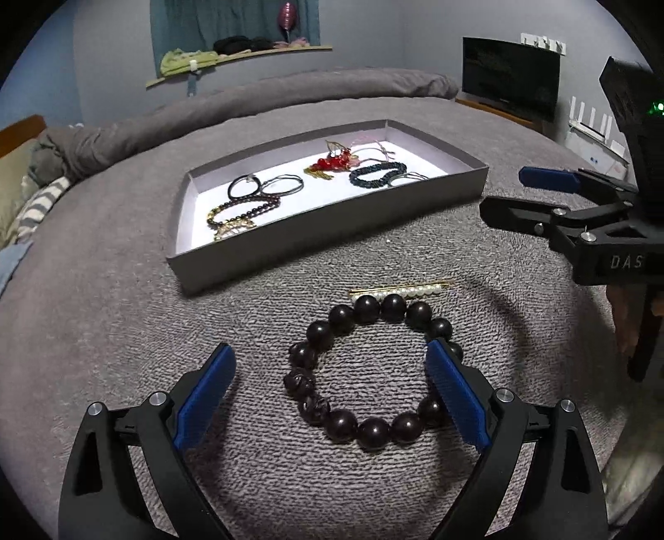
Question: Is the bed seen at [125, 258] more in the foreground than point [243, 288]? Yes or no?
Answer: no

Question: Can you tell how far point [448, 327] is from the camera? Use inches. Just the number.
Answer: 4.7

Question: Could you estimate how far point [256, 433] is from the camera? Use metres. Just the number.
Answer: 0.095

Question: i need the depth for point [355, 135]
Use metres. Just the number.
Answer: 0.318

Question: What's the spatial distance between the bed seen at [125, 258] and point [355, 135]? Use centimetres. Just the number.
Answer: 32.5

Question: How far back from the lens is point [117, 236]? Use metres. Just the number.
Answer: 0.234

